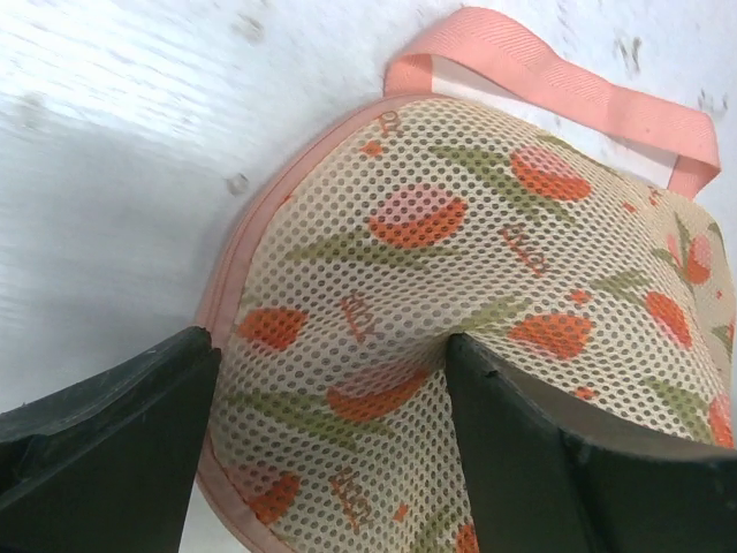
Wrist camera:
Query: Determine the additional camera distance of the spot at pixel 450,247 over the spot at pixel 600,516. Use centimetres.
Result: 9.0 cm
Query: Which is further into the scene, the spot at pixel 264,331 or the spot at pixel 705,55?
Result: the spot at pixel 705,55
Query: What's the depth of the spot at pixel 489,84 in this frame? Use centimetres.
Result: 19.3 cm
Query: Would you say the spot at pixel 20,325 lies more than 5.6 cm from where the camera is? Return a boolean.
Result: true
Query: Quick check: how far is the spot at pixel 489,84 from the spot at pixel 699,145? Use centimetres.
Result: 13.4 cm
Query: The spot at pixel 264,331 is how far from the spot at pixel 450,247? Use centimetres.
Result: 5.9 cm
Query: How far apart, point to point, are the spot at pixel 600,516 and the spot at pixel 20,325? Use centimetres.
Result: 14.7 cm
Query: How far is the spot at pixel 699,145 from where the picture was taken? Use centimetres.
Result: 25.5 cm
